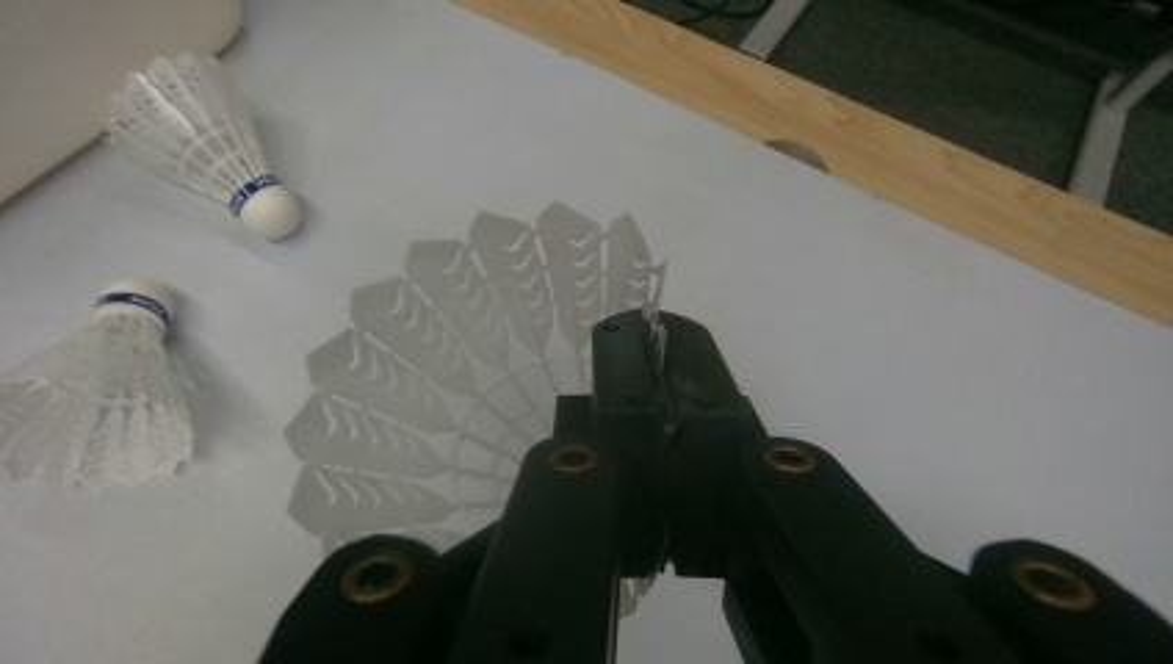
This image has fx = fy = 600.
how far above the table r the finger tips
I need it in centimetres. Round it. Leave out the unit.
14
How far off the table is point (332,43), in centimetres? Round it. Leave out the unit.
0
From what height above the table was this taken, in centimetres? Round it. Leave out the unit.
24
